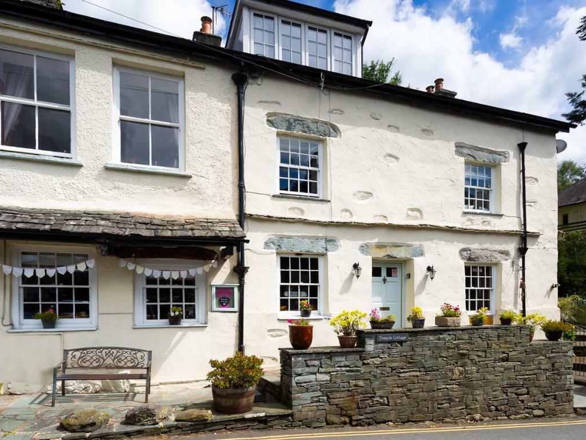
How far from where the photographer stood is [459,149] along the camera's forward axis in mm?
10739

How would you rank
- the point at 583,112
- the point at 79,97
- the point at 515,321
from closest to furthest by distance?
the point at 79,97 < the point at 515,321 < the point at 583,112

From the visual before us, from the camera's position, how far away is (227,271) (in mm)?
7999

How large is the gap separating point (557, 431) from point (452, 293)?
3.69 metres

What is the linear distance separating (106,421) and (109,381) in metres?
1.74

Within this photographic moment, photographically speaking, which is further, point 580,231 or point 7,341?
point 580,231

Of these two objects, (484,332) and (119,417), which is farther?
(484,332)

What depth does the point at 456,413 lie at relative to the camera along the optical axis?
7621mm

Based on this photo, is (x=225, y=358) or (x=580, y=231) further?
(x=580, y=231)

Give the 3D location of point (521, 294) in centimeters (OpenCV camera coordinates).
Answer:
(666, 216, 1109)

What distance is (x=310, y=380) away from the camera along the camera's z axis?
638cm

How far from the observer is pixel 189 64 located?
317 inches

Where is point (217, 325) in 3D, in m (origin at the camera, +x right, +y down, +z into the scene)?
(-1.58, 2.18, 7.82)

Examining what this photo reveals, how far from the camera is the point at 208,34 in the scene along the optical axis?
28.0 ft

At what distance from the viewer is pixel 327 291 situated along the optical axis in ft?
29.1

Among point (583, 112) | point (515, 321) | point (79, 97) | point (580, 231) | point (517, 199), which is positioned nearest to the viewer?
point (79, 97)

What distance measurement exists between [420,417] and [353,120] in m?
6.76

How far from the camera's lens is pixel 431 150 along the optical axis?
10.4 meters

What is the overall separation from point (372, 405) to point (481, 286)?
582 cm

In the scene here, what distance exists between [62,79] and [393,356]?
8364 mm

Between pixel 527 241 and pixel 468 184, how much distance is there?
8.30ft

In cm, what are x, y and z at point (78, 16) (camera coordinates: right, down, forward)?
(-408, -388, 714)

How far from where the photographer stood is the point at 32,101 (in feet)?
23.6
